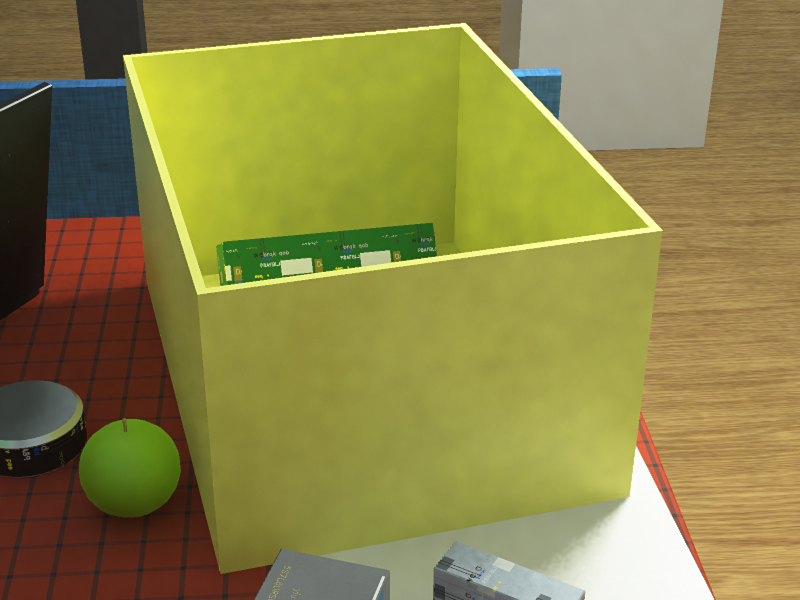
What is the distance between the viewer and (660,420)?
237.1cm

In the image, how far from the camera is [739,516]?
7.062ft

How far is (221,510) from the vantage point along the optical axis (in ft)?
2.897

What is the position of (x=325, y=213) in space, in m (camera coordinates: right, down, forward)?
(-0.069, -0.080, 1.247)

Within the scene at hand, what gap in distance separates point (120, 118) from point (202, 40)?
8.701ft

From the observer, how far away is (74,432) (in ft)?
3.292

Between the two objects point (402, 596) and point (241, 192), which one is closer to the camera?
point (402, 596)

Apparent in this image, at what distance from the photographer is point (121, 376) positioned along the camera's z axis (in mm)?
1111

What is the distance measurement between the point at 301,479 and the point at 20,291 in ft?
1.389

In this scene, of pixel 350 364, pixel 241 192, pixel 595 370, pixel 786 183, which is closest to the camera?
pixel 350 364

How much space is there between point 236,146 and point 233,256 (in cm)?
20.9

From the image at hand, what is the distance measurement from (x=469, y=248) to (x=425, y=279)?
425 mm

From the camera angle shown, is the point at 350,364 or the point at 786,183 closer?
the point at 350,364

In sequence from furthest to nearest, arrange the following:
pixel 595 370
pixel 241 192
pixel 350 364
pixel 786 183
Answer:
pixel 786 183 → pixel 241 192 → pixel 595 370 → pixel 350 364

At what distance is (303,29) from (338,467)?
10.787ft

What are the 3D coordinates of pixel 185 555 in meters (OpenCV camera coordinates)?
(-0.147, 0.175, 0.927)

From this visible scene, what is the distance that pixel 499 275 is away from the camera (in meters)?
0.850

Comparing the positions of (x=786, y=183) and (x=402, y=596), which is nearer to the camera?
(x=402, y=596)

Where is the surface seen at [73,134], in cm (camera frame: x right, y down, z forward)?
(-33.5, -17.0, 138.7)

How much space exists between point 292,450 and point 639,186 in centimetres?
239.5

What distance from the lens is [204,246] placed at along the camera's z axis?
1.229 m

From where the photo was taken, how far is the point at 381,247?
40.85 inches

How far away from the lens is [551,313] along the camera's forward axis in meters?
0.877
